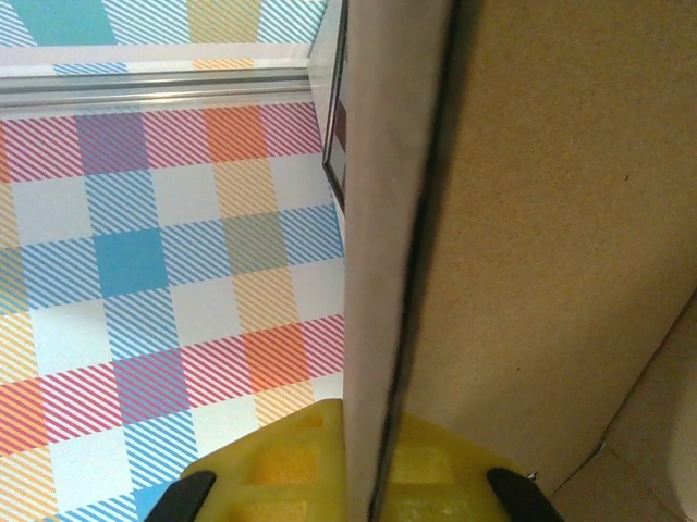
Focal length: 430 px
(1) What is the depth value of the surface at (157, 317) in meters? No need to be exact. Leave out the unit.
Solution: 0.60
(2) What's the distance to the surface at (112, 502) from the camera position in meters? No need to be exact. Leave out the unit.
Solution: 0.55
(3) Check whether the distance from the camera to the surface at (76, 472) exceeds 0.3 m.
Solution: Yes
(4) In this picture, how far from the camera is the surface at (170, 120) in meters? No need to be exact. Leave out the unit.
Solution: 0.63
